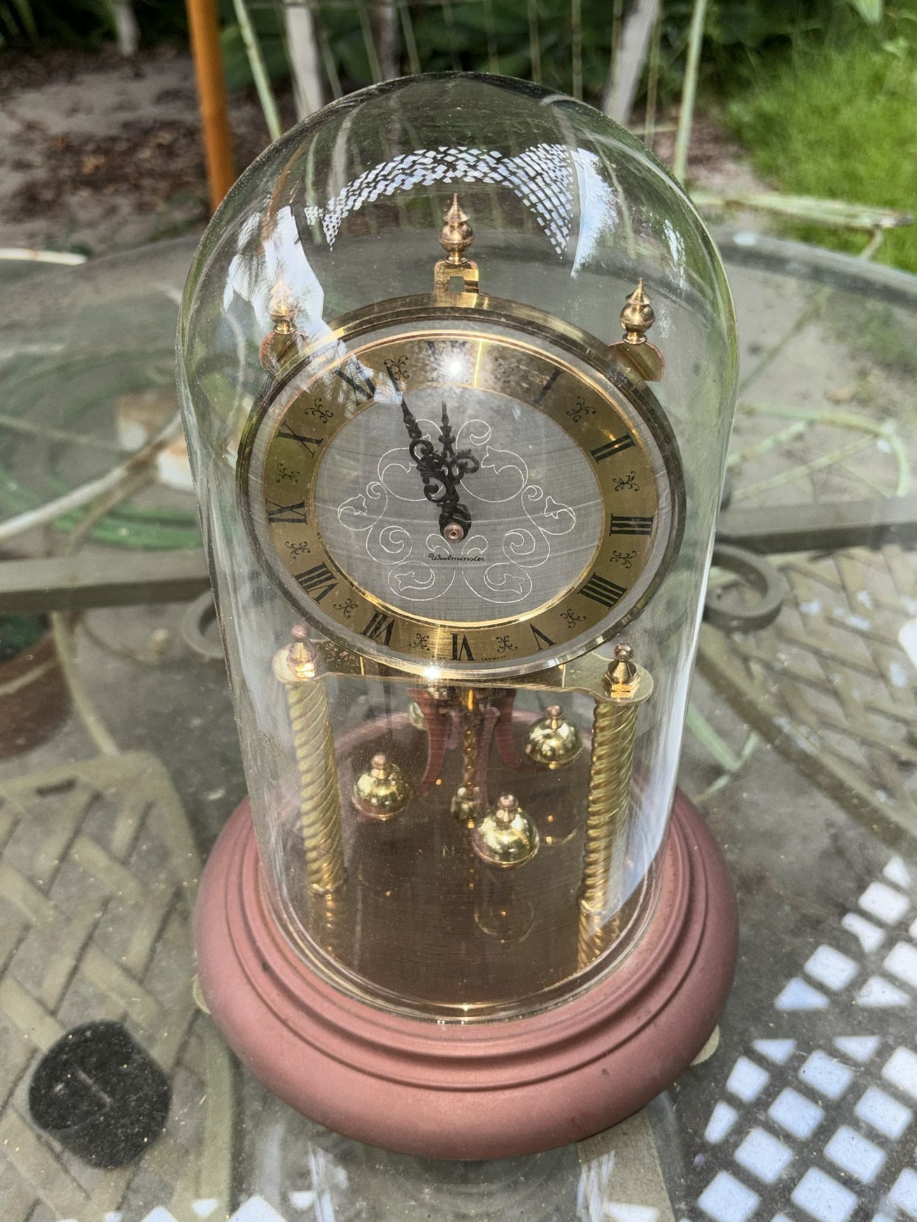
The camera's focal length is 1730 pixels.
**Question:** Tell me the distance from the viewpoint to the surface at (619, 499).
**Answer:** Estimated at 17.6 inches.

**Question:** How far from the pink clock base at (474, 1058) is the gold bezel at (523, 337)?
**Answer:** approx 8.4 inches

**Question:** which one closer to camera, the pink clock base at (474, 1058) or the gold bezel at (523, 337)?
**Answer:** The gold bezel is the nearer one.

